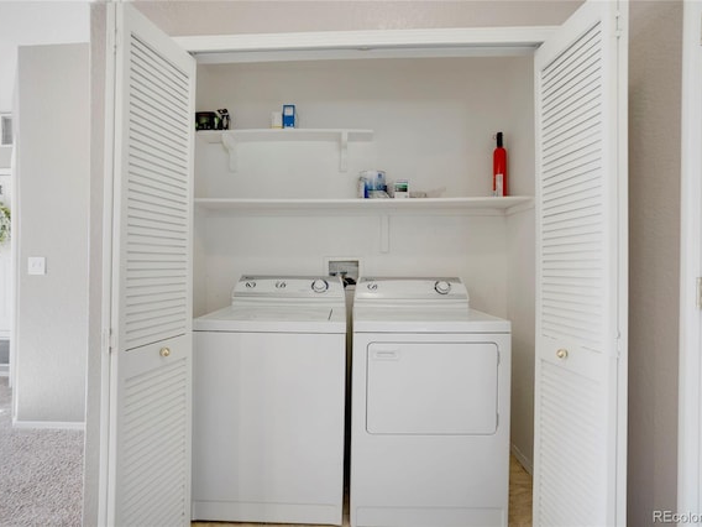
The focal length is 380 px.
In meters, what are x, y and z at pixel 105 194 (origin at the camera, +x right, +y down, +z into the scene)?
(-0.79, -0.22, 1.20)

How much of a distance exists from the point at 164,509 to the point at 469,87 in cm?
272

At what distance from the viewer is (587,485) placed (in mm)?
1269

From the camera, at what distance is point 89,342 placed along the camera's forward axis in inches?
53.8

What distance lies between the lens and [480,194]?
8.02 feet

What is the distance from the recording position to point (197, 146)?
2368 millimetres

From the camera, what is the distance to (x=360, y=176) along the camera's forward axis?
2357mm

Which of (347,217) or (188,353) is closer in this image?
(188,353)

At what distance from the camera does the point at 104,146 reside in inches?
50.8

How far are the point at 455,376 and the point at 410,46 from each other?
1406mm

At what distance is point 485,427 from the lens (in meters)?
1.67

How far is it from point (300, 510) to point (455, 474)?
71 centimetres

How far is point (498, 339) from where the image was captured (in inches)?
66.3

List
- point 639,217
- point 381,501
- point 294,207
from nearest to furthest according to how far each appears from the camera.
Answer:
point 639,217 → point 381,501 → point 294,207

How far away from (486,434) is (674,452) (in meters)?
0.63

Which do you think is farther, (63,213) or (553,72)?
(63,213)

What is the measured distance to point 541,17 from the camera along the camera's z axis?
1.58 meters

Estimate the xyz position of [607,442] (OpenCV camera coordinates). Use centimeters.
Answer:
(77, 54, 118)

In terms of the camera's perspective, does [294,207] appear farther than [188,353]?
Yes

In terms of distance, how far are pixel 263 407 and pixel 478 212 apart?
169 cm

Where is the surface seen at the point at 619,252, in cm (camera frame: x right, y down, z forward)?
(81, -3, 118)

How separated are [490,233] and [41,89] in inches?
129

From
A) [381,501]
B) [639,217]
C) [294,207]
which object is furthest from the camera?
[294,207]
